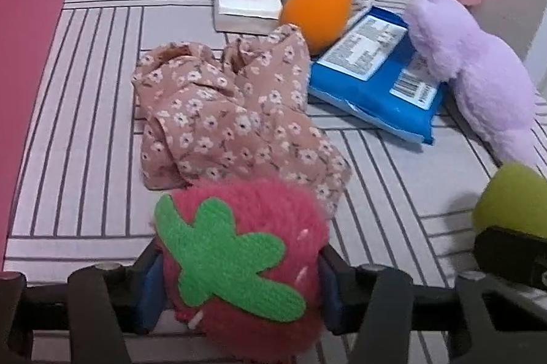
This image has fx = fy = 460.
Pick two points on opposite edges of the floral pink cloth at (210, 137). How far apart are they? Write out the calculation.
Physical span ≈ 7.2 cm
Opposite edges: (139, 149), (311, 122)
Apparent span = √((311 - 139)² + (149 - 122)²) = 174 px
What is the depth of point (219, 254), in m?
0.133
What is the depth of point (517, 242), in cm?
14.1
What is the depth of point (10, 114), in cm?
18.4
